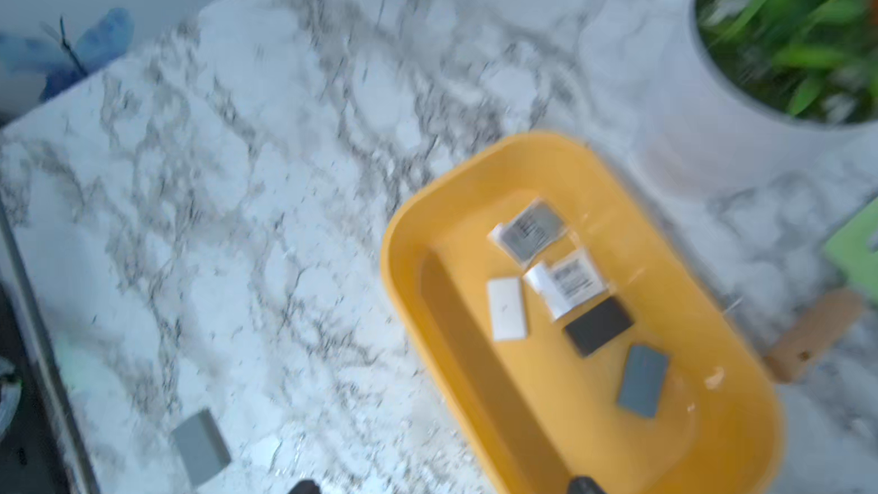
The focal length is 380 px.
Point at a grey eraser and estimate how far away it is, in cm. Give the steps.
Pixel: (197, 438)
Edges: (188, 418), (214, 476)
Span in pixels = √((214 - 188)² + (476 - 418)²) = 64 px
Physical span ≈ 4.5 cm
Distance from the camera = focal length × physical span / span in pixels = 380 × 4.5 / 64 = 26.7 cm
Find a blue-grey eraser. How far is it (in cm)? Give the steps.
Pixel: (645, 363)
Edges: (623, 375), (662, 385)
Span in pixels = √((662 - 623)² + (385 - 375)²) = 40 px
Physical span ≈ 2.8 cm
Distance from the camera = focal length × physical span / span in pixels = 380 × 2.8 / 40 = 26.6 cm
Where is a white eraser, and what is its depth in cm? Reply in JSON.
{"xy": [503, 288], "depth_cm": 29.3}
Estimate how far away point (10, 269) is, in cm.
33.6
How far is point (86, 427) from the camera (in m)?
0.302
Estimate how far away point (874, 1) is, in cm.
16.6
